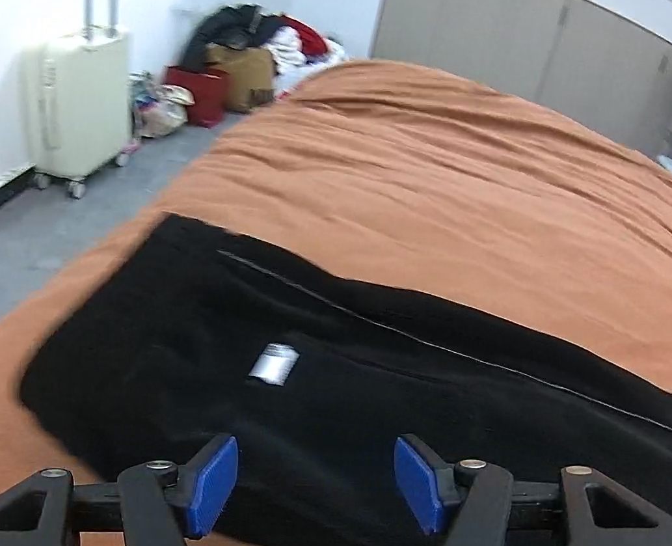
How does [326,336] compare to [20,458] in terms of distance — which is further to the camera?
[326,336]

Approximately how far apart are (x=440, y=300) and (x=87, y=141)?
141.0 cm

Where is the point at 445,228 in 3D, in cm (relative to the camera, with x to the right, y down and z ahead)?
(12.5, -5.2, 54.8)

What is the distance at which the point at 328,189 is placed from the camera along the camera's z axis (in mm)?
563

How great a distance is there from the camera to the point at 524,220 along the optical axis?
62.5 cm

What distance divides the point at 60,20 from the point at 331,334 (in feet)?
4.914

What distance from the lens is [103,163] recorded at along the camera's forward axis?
4.972ft

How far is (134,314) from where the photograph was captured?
346 mm

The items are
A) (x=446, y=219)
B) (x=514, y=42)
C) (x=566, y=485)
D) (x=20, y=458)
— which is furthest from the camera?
(x=514, y=42)

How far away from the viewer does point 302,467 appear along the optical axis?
0.886 ft

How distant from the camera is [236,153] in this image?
0.604m

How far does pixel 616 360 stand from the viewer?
1.408ft

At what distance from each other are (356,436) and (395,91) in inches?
31.56

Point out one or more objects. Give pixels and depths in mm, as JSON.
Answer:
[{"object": "bed", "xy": [474, 187], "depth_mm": 668}, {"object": "small white label", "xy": [272, 362], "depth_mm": 337}]

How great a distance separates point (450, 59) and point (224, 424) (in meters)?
3.495

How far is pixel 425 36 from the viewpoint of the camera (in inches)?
125.64

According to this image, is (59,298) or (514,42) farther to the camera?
(514,42)

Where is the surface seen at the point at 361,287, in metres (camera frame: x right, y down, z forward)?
(0.021, 0.012, 0.408)
